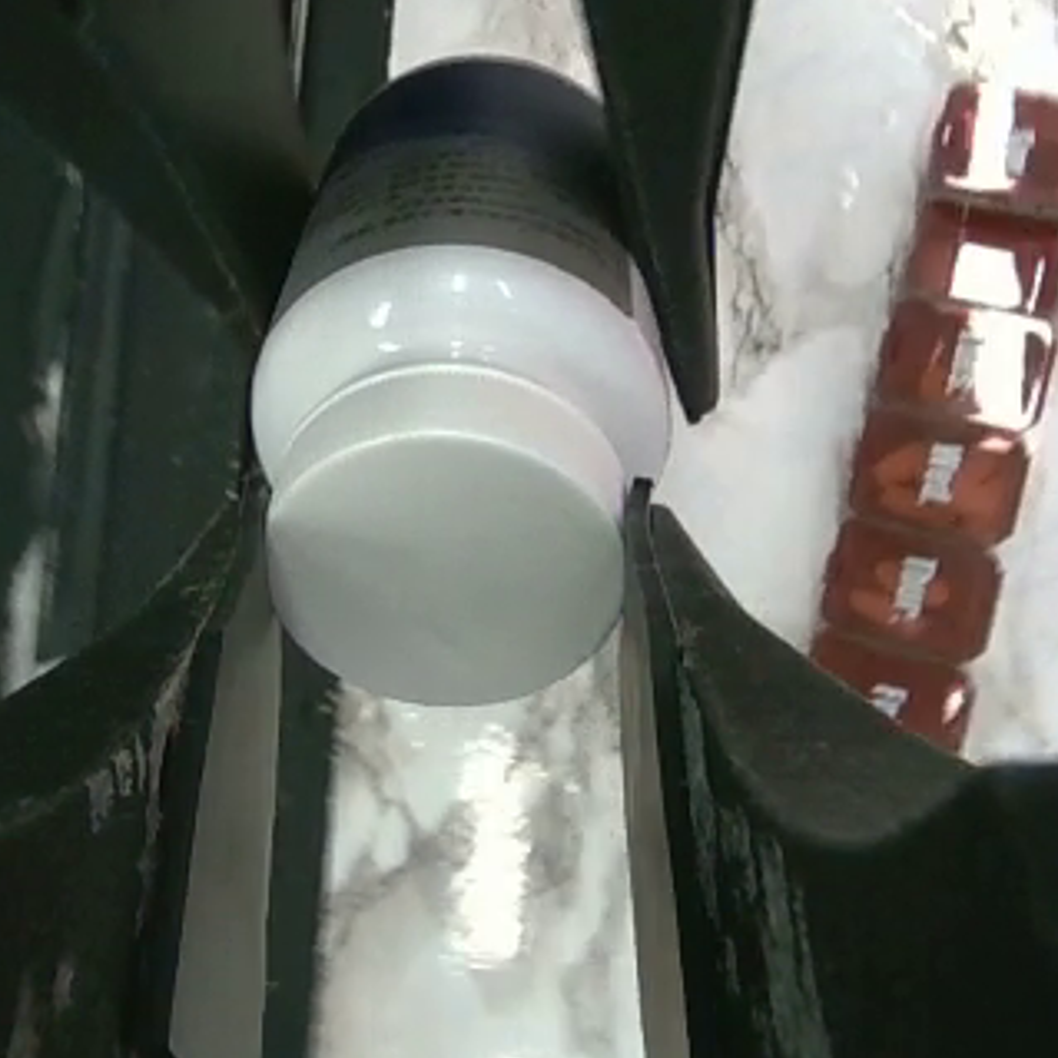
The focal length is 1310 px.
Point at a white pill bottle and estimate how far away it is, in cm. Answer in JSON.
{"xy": [462, 402], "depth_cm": 13.2}
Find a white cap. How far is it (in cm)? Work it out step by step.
Pixel: (449, 495)
Edge pixels: (266, 535), (618, 535)
Span in pixels = 618 - 266 = 352 px
True span: about 3.6 cm
Distance = focal length * true span / span in pixels = 1310 * 3.6 / 352 = 13.4 cm
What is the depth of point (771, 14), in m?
0.370
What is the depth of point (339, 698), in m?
0.364
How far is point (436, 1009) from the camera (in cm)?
34.3
